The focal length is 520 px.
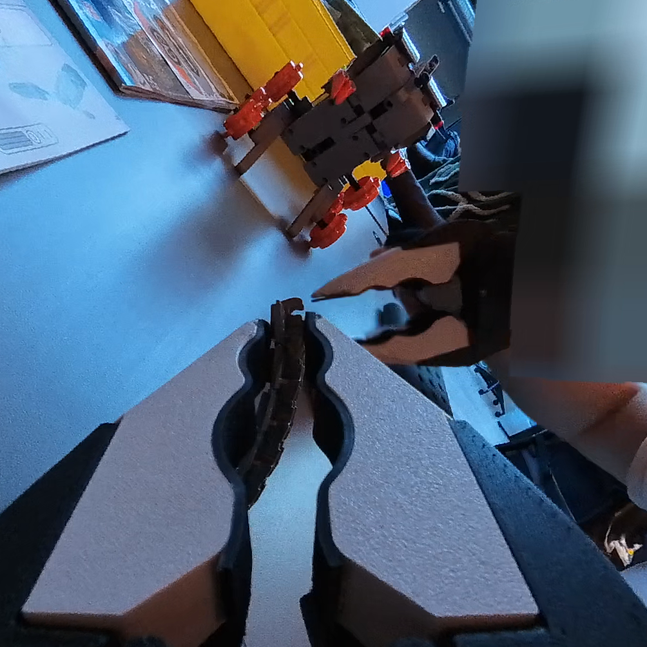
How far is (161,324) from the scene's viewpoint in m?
0.218

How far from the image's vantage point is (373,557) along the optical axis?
68 mm

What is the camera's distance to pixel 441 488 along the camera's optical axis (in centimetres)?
8.1

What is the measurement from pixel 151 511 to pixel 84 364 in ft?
0.359

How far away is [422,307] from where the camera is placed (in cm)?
38.6

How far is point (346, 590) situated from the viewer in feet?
0.223

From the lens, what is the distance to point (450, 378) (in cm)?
449.2

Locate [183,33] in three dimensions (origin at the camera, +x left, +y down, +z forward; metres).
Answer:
(0.127, -0.256, 0.487)

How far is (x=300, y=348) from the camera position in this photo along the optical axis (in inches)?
5.48

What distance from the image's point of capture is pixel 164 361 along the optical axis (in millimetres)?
205

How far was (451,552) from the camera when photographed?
0.230 ft

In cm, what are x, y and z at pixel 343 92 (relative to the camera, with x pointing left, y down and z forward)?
(-1.2, -15.1, 36.5)

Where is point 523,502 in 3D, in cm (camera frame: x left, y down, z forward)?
(-3.0, 2.8, 7.9)
